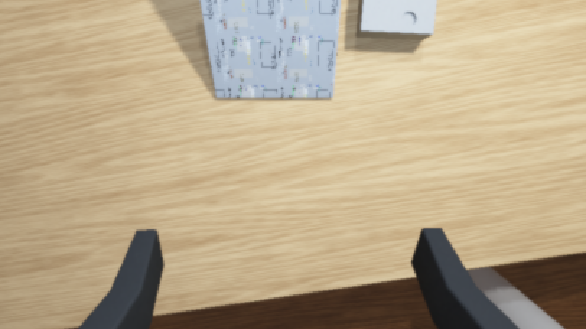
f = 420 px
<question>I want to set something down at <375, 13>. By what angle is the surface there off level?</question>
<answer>0 deg</answer>
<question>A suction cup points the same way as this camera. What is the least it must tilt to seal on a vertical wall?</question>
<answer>82 deg</answer>
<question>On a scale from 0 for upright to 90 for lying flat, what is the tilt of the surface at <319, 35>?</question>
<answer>51 deg</answer>
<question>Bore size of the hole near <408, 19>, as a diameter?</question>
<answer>0.016 m</answer>
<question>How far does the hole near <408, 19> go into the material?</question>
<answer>0.004 m</answer>
